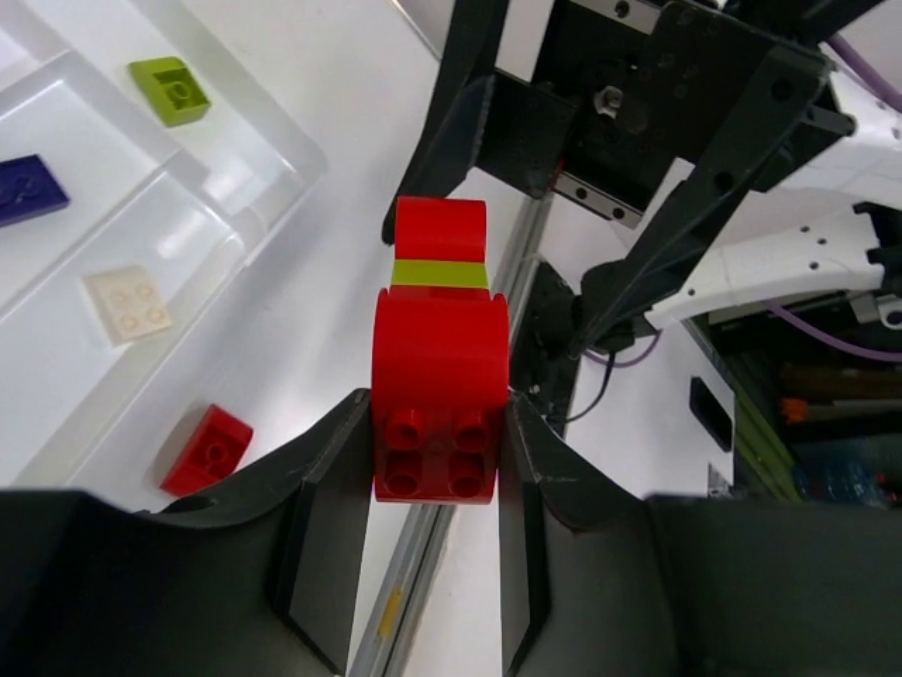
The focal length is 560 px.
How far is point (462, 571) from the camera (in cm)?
49.6
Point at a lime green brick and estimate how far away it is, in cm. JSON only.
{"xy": [169, 88], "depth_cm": 39.4}
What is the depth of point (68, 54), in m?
0.344
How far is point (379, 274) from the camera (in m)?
0.522
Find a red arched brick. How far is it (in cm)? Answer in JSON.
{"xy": [434, 411], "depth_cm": 13.3}
